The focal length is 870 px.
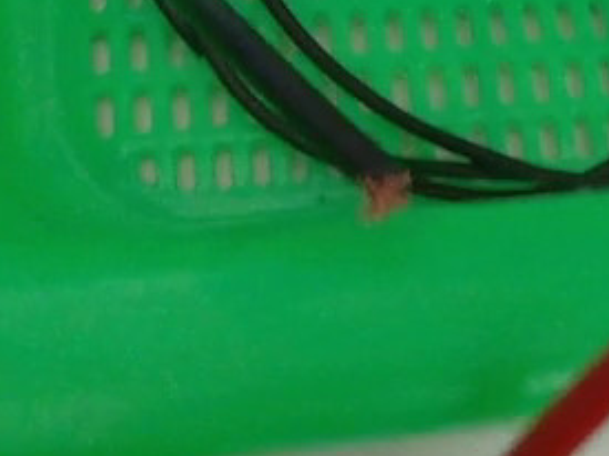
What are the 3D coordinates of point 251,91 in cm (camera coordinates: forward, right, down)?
(15.8, -0.9, -2.3)

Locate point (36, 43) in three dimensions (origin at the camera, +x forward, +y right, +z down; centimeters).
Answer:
(16.0, -4.5, -3.1)

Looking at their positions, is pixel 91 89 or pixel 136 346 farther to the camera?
pixel 91 89

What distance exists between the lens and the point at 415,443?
14.9cm

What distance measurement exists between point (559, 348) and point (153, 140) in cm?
11.4

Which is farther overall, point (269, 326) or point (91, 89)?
point (91, 89)

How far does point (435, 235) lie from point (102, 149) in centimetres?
10.7

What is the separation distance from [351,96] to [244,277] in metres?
0.105

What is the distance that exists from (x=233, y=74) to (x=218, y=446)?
0.107m

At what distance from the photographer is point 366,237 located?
0.062 m

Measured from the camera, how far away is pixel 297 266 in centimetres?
6.0

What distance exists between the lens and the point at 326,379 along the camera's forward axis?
0.187ft

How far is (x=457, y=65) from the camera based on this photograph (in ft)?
0.531

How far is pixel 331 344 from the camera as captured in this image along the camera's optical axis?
0.057 meters

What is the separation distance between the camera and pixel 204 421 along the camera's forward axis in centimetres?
5.8

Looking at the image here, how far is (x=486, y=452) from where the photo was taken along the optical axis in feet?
0.487

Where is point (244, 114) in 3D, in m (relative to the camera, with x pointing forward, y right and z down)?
(0.160, -0.010, -0.020)

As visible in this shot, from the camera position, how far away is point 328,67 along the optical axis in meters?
0.158

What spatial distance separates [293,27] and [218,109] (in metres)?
0.020
